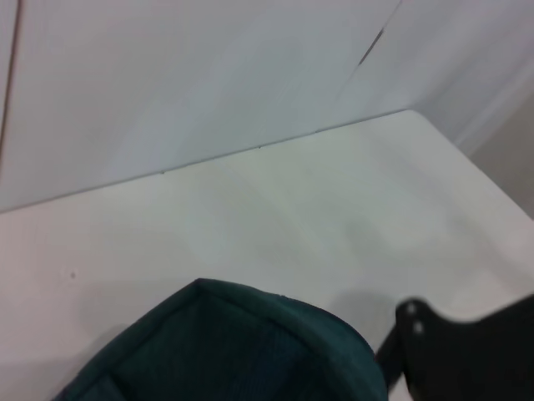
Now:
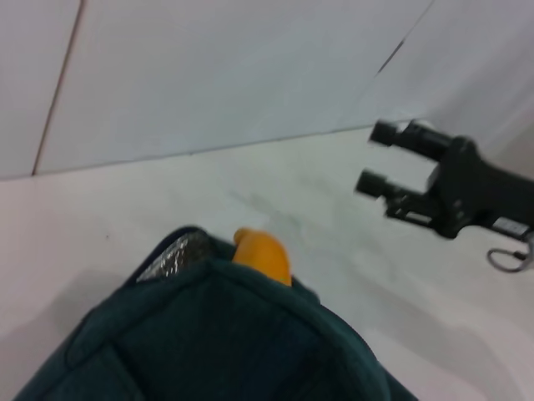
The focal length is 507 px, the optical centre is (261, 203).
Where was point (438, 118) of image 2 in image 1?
[427, 104]
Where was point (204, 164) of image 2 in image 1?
[179, 182]
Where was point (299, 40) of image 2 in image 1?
[266, 46]
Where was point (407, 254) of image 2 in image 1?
[400, 255]
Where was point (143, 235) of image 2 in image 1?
[115, 267]
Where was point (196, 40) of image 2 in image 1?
[151, 59]
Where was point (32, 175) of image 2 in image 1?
out of view
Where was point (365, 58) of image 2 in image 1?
[341, 55]
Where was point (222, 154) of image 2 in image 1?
[198, 168]
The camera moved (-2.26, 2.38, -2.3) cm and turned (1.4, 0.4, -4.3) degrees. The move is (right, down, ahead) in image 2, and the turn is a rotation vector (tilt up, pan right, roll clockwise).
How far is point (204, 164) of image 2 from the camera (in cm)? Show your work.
Same point in image 1: (179, 182)
Lens distortion: small
With the camera's turn undone = (179, 182) rotated by (-1.4, -0.4, 4.3) degrees = (177, 188)
Disparity in x = 177 − 204 = -27 px
Pixels from centre = 177 − 261 = -84 px
Depth = (focal length × move right − pixels from centre × move ahead) / disparity = (507 × (-2.26) − (-84) × (-2.3)) / (-27) = (-1145.82 − 193.2) / (-27) = -1339.02 / (-27) = 49.6 cm
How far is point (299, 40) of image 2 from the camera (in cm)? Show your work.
Same point in image 1: (266, 46)
Lens distortion: small
With the camera's turn undone = (266, 46) rotated by (-1.4, -0.4, 4.3) degrees = (274, 60)
Disparity in x = 274 − 299 = -25 px
Pixels from centre = 274 − 261 = 13 px
Depth = (focal length × move right − pixels from centre × move ahead) / disparity = (507 × (-2.26) − 13 × (-2.3)) / (-25) = (-1145.82 − (-29.9)) / (-25) = -1115.92 / (-25) = 44.6 cm
